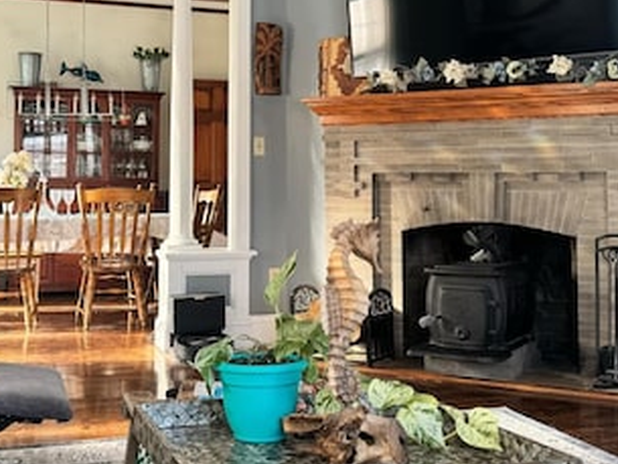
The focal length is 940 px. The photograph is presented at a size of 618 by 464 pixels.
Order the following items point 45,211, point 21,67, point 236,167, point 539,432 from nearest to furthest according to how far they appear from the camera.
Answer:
1. point 539,432
2. point 236,167
3. point 45,211
4. point 21,67

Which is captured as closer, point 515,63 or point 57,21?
point 515,63

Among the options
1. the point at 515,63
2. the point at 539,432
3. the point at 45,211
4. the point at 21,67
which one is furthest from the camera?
the point at 21,67

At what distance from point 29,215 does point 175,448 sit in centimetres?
478

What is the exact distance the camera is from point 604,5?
182 inches

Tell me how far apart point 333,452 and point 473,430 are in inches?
12.6

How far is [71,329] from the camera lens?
6376 mm

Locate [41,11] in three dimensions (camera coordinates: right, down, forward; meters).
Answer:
(-2.54, -2.09, 8.72)

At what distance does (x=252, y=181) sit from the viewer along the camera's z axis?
5.90 metres

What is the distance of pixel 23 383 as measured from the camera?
294 centimetres

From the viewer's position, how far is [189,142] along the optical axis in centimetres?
589

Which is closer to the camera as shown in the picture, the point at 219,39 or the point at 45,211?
the point at 45,211

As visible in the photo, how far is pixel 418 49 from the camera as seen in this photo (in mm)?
5183

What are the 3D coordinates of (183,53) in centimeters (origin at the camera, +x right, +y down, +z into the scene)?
(-79, -113, 586)

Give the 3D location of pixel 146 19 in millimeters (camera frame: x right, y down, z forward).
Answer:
(-1600, -2100, 9123)

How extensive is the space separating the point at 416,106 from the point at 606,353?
5.21 ft

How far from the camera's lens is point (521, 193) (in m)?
5.06

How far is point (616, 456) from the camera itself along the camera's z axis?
3.56 metres

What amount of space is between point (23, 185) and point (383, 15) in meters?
2.92

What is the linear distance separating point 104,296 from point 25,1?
9.78 ft

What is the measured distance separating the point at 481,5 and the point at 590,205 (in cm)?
119

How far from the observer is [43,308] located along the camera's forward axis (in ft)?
23.5
